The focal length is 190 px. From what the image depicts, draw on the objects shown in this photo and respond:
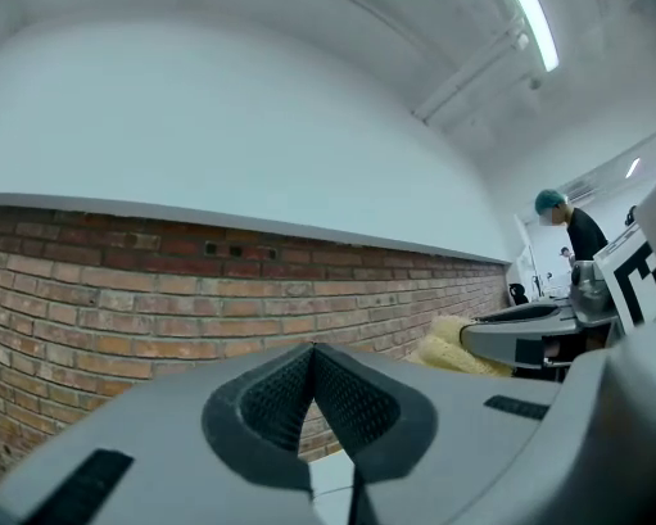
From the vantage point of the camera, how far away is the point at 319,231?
0.603m

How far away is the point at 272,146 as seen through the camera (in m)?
0.551

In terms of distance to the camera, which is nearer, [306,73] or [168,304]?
[168,304]

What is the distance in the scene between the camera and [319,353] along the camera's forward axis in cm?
10.3

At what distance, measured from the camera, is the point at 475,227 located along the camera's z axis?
1425mm

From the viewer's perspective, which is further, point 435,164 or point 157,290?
point 435,164

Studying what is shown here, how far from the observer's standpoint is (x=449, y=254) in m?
1.122

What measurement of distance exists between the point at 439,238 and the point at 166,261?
1.193 metres

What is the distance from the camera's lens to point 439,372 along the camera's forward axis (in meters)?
0.073

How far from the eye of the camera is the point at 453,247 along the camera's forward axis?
1057mm

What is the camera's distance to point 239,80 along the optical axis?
546mm

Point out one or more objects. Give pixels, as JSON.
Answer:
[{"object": "person", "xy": [588, 234]}]

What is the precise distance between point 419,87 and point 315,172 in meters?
1.917

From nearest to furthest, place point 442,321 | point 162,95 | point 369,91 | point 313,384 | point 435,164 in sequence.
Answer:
point 313,384, point 442,321, point 162,95, point 369,91, point 435,164

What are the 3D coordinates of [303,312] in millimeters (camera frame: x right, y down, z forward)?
(-78, 165, 624)

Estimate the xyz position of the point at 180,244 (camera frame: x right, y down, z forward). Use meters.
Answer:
(-0.424, -0.047, 0.468)

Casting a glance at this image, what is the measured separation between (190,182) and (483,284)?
7.212 feet

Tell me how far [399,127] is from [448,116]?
4.445 ft
